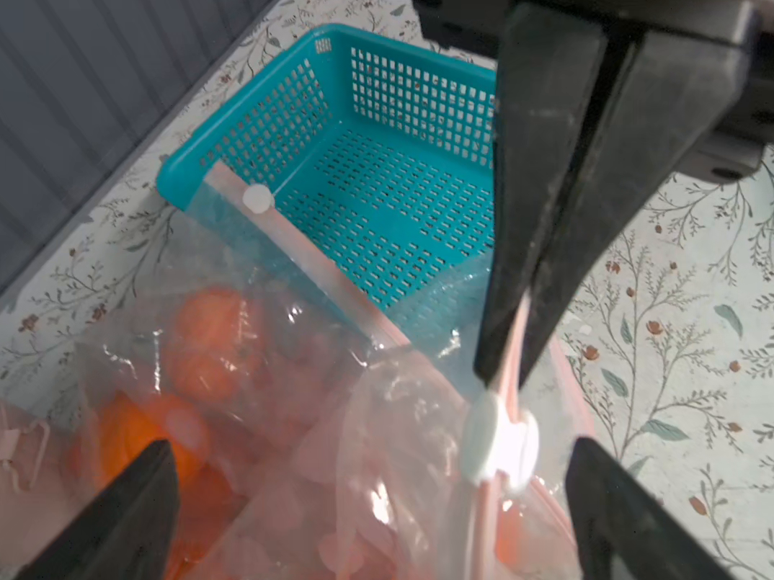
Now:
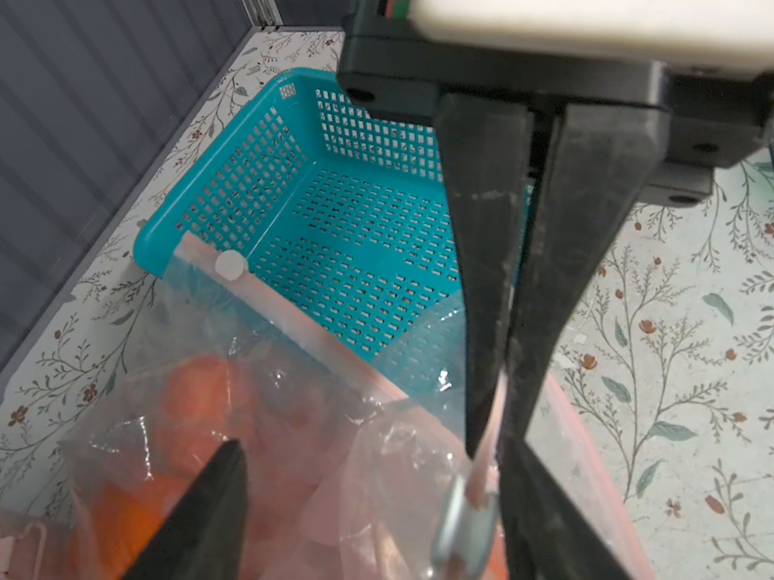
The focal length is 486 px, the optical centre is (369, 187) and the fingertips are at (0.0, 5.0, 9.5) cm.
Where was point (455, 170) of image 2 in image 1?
[515, 84]
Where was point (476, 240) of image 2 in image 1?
[524, 158]
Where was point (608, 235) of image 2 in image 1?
[662, 173]
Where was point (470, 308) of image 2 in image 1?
[505, 227]
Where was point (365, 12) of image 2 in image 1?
out of view
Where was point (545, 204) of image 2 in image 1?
[604, 131]
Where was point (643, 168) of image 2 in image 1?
[713, 107]
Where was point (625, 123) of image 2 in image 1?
[704, 58]
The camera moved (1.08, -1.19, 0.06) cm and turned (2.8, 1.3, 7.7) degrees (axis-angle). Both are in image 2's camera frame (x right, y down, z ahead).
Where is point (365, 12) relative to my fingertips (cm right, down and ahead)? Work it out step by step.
Same point in image 1: out of view, so can't triangulate
Depth ~ 11.7 cm
Right of the camera ~ -0.1 cm
Down from the camera ~ -3.9 cm
Offset = (right, down, depth) - fingertips = (-0.1, -3.9, 11.7) - (0.0, 5.0, 9.5) = (-0.1, -8.9, 2.2) cm
Between the fingers? no
